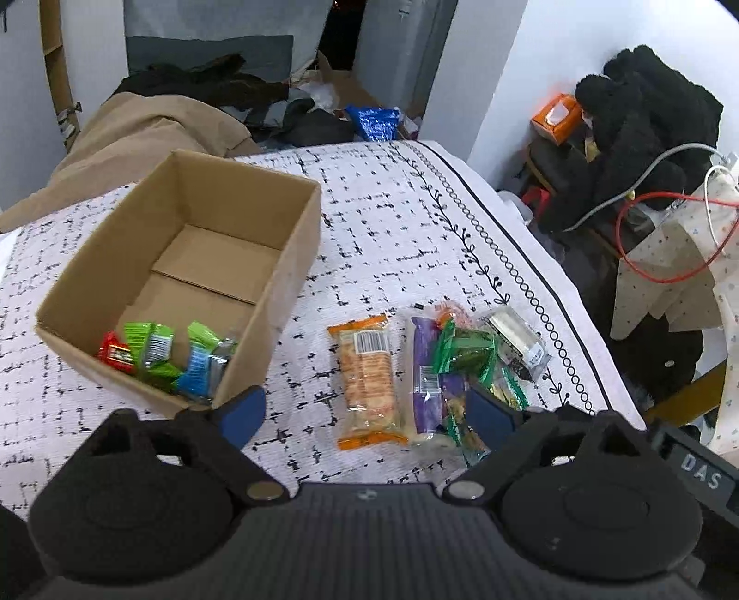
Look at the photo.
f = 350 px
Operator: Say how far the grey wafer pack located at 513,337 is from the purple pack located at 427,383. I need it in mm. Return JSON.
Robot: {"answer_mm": 90}
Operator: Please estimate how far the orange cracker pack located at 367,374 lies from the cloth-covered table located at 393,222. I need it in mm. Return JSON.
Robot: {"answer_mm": 202}
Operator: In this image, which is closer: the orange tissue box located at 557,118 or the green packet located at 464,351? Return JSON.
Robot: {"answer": "green packet"}
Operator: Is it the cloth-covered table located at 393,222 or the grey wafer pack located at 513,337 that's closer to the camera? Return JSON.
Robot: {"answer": "grey wafer pack"}
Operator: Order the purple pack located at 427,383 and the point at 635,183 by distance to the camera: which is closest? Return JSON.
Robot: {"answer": "purple pack located at 427,383"}
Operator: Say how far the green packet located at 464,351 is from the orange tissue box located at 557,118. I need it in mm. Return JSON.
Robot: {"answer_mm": 804}
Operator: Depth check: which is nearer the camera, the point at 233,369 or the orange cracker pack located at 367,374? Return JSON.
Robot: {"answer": "point at 233,369"}
